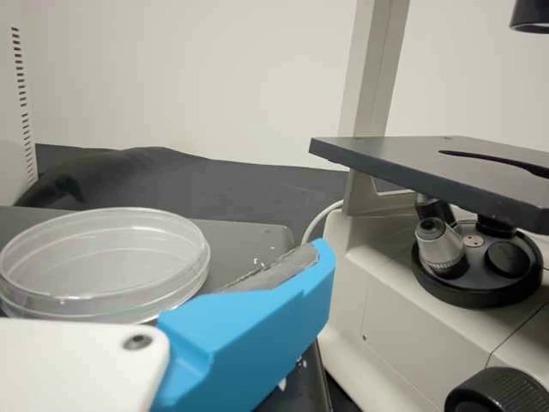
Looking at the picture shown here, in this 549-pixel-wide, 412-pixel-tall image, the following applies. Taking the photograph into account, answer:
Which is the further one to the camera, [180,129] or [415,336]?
[180,129]

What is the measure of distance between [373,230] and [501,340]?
0.393ft

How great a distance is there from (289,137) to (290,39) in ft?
0.64

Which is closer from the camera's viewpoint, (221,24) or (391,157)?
(391,157)

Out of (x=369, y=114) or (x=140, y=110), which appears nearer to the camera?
(x=369, y=114)

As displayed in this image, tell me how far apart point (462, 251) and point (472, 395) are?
76 millimetres

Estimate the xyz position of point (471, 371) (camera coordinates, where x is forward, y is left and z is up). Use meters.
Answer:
(0.198, -0.105, -0.086)

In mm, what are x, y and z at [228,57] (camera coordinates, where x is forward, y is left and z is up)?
(790, 89, 315)

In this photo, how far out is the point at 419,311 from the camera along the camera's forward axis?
0.23 m

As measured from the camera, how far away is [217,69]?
2.644ft

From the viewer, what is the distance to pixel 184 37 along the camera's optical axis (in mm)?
793

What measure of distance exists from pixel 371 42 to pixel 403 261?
16.6cm

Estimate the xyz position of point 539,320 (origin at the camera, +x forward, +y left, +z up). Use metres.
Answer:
(0.201, -0.143, -0.061)

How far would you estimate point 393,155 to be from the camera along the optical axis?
0.22 m

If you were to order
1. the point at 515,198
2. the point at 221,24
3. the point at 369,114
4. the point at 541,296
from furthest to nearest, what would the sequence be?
the point at 221,24, the point at 369,114, the point at 541,296, the point at 515,198

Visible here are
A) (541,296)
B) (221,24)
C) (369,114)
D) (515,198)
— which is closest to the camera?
(515,198)

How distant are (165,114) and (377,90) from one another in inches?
25.90

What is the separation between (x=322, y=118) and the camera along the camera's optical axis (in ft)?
2.64

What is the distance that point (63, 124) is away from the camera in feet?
2.98

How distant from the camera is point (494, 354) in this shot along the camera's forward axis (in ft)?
0.62

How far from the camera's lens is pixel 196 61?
2.652ft

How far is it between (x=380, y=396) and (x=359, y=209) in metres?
0.13

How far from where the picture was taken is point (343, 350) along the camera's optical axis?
283 mm
